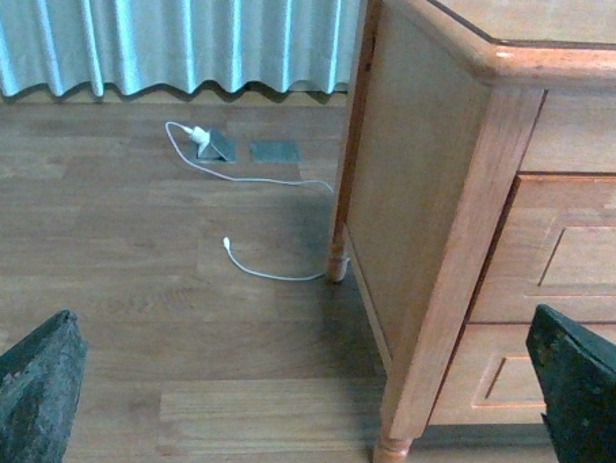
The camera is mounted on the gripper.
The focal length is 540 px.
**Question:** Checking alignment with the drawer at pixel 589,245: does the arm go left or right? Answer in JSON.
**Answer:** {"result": "right"}

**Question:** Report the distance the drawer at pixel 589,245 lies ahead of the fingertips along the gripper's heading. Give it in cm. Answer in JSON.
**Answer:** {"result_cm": 29.1}

